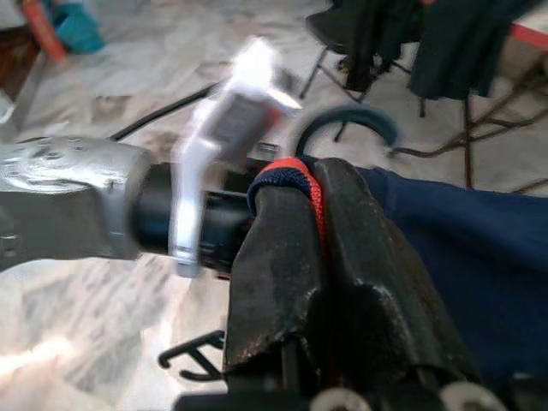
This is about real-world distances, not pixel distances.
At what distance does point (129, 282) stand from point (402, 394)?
42.10 inches

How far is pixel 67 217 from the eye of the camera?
0.17 metres

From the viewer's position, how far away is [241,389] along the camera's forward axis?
66 millimetres

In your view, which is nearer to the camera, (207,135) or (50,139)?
(207,135)

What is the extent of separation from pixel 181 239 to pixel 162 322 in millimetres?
862

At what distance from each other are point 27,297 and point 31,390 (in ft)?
0.88

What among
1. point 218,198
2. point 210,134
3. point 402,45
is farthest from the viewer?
point 402,45

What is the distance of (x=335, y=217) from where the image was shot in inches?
2.70

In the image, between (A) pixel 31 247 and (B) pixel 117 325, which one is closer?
(A) pixel 31 247

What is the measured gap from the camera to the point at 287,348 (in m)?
0.07

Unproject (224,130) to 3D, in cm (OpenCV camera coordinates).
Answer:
(-2.1, -2.9, 14.1)

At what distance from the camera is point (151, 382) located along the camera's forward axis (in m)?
0.84

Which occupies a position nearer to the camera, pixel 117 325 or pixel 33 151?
pixel 33 151

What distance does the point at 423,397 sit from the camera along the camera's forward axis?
0.06 meters

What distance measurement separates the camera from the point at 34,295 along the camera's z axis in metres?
1.01

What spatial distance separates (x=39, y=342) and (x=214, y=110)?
1080 millimetres

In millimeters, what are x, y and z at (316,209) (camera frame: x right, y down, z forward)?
(9, 2, 74)

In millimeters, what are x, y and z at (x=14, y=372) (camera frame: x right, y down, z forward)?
(-676, 443, 882)

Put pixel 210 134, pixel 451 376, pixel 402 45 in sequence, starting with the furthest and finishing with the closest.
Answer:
pixel 402 45, pixel 210 134, pixel 451 376

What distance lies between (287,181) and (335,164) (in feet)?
0.05

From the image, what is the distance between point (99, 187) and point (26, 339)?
1037 millimetres

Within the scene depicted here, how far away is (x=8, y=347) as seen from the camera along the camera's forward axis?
921 mm

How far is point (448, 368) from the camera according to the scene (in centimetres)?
6.2
